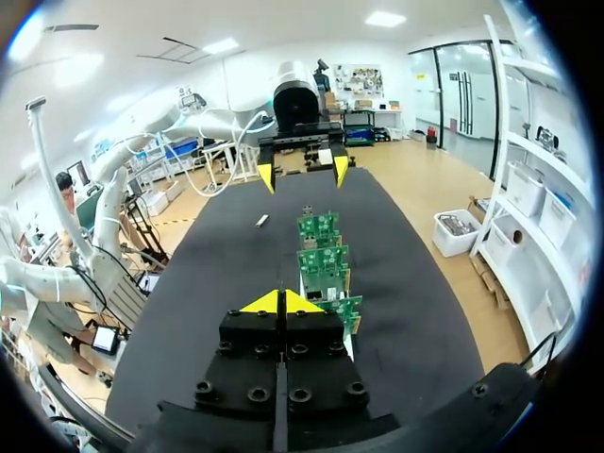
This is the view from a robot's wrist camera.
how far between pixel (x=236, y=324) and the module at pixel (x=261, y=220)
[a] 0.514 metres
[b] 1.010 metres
a
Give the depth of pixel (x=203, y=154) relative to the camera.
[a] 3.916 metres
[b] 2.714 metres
b
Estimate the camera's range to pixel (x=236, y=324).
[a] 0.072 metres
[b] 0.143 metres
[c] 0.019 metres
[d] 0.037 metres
a
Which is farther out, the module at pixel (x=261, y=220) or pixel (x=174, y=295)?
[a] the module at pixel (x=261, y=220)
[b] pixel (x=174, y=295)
a
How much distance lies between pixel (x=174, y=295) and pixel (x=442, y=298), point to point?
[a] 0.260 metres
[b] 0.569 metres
b
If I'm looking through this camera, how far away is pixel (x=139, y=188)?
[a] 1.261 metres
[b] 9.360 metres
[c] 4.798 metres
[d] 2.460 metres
a
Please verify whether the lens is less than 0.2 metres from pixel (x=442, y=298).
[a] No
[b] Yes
a
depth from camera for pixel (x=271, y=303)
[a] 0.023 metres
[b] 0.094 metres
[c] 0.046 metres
b
